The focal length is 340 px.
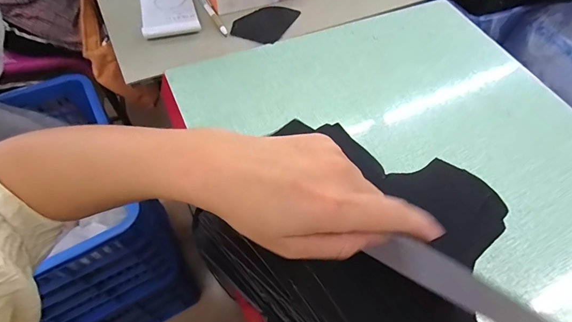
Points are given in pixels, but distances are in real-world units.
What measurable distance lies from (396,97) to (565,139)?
0.763 feet

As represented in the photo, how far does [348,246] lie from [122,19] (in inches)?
20.20

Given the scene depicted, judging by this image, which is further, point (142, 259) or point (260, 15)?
point (142, 259)

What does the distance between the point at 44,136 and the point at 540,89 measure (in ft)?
2.038

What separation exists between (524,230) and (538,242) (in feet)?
0.061

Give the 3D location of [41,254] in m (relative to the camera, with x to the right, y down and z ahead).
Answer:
(-0.189, 0.073, 0.268)

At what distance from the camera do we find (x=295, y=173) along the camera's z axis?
0.184 m

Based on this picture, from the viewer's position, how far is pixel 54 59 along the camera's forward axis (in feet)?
3.025

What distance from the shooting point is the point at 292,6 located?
0.599m

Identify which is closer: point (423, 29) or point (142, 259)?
point (423, 29)

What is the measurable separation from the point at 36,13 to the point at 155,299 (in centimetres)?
74.7

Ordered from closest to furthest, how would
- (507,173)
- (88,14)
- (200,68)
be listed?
(507,173)
(200,68)
(88,14)

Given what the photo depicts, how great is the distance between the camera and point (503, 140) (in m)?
0.450

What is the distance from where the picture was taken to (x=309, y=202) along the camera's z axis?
0.572 feet

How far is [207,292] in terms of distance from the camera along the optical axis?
103.4 centimetres

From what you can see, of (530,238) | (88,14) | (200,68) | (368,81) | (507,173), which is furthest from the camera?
(88,14)

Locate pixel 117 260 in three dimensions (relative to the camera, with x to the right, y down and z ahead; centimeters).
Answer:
(-30.1, 17.9, 61.4)

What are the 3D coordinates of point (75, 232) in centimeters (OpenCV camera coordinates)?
(-34.7, 11.8, 57.1)

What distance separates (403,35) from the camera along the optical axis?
0.571 m

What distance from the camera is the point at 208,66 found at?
0.496 m

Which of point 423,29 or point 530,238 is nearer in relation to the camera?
point 530,238

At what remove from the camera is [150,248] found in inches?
26.03

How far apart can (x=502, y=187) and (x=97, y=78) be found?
0.670m
